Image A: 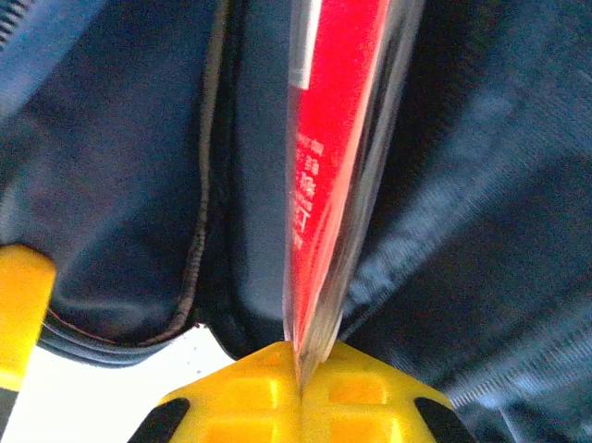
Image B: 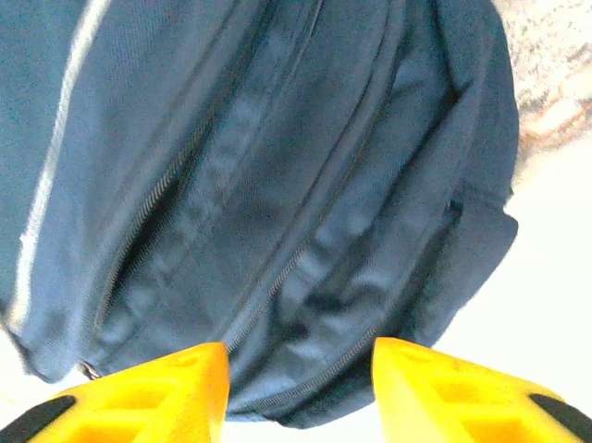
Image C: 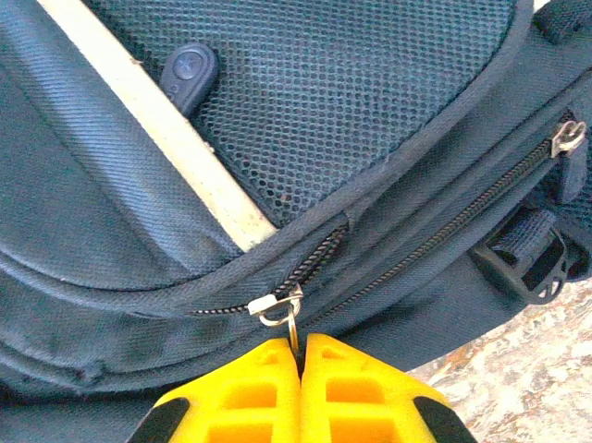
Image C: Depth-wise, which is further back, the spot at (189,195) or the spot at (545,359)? the spot at (545,359)
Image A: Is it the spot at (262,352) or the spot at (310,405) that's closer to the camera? the spot at (310,405)
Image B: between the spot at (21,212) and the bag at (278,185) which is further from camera the spot at (21,212)
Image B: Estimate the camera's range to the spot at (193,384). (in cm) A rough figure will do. ~7 centimeters
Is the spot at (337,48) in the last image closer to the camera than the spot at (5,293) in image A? yep
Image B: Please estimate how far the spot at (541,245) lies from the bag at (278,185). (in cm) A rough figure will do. ~15 centimeters
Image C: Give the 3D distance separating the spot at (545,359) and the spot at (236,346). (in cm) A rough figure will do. ~20 centimeters
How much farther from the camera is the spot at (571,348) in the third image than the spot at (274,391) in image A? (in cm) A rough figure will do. 14 centimeters
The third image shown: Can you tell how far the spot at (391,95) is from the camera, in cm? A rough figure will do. ~8 centimeters
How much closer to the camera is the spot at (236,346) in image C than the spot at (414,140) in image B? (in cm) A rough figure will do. 3 centimeters
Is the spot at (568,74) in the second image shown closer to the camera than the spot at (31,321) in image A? nope
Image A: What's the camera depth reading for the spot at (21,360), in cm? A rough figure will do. ~10 centimeters
